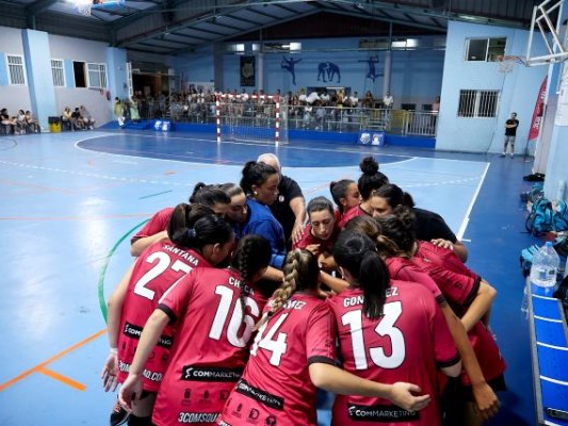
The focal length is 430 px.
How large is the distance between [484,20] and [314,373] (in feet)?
72.8

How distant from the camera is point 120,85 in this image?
3043 cm

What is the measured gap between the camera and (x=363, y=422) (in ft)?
6.74

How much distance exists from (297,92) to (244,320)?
30.6m

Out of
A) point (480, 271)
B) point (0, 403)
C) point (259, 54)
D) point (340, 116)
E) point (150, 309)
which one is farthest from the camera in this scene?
point (259, 54)

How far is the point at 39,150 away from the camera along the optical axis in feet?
60.4

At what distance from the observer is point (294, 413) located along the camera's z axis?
1.99m

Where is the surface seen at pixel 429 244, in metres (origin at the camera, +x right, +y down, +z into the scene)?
(1.02, 0.22, 2.93)

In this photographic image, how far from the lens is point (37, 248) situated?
7.16 m

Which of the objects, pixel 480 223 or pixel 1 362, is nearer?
pixel 1 362

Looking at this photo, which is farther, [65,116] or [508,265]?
[65,116]

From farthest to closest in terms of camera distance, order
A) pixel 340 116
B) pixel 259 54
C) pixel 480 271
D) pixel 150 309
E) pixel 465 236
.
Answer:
pixel 259 54 → pixel 340 116 → pixel 465 236 → pixel 480 271 → pixel 150 309

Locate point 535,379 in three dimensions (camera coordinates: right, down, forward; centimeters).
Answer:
(195, 129, 324)

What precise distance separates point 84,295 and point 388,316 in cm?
474

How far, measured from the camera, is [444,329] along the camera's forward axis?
2041 mm

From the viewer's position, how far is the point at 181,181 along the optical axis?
495 inches

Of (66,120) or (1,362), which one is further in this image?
(66,120)

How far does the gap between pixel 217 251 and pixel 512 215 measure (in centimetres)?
888

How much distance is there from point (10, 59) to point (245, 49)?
15608 mm

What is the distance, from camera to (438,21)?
2420 cm

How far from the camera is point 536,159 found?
46.0ft

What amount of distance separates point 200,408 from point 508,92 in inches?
877

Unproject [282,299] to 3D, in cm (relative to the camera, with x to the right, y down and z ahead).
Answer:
(0, 44, 216)
